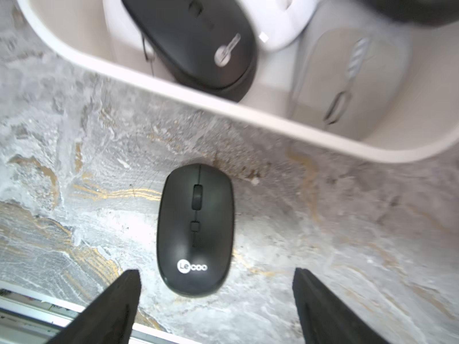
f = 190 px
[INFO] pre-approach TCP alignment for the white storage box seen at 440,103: right: 12.2 cm, up: 7.1 cm
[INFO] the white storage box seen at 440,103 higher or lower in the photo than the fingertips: higher
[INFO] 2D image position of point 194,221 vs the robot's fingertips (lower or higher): higher
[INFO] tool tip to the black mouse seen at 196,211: 5.2 cm
